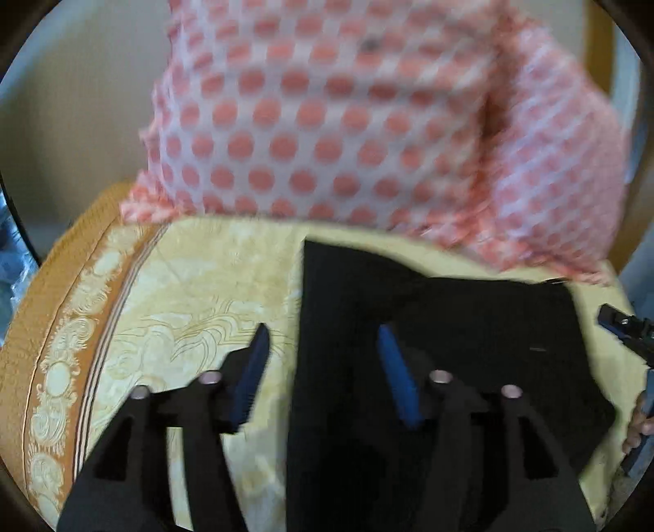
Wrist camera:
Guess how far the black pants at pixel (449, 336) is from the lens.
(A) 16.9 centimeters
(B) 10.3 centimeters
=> (A) 16.9 centimeters
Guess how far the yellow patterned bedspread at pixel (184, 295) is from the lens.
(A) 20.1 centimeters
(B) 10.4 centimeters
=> (A) 20.1 centimeters
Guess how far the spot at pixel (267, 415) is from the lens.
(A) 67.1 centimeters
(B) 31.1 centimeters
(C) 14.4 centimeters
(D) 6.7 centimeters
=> (C) 14.4 centimeters
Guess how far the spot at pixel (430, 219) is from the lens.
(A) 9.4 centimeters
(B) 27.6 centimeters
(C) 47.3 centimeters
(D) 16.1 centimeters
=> (B) 27.6 centimeters
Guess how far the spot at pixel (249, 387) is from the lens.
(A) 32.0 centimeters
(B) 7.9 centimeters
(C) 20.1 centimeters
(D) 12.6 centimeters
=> (B) 7.9 centimeters
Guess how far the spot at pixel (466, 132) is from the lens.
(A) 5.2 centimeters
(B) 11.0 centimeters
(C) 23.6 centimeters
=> (C) 23.6 centimeters
